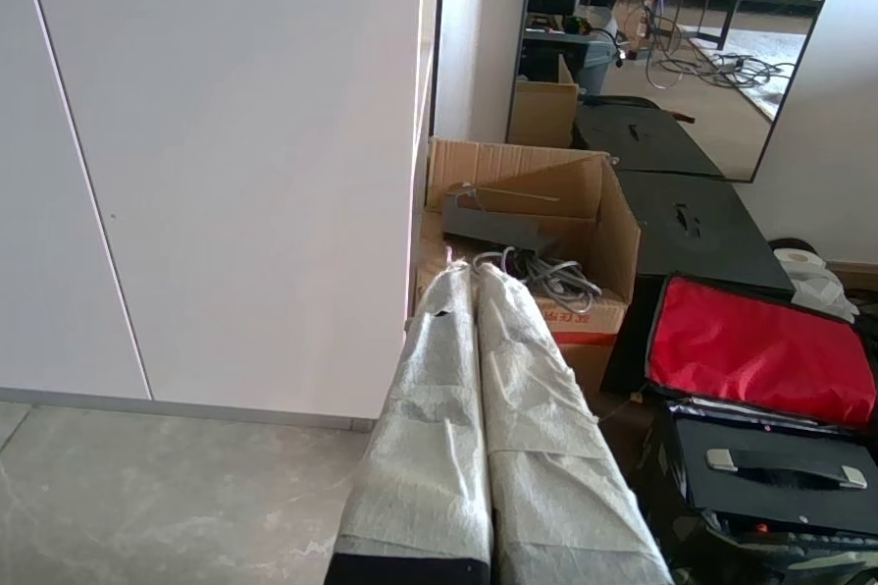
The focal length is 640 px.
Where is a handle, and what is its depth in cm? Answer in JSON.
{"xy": [745, 462], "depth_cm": 80.4}
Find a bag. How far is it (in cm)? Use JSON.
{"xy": [784, 499], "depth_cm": 76.9}
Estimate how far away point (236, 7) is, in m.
0.564
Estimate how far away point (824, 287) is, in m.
1.139
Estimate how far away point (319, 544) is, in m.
0.858
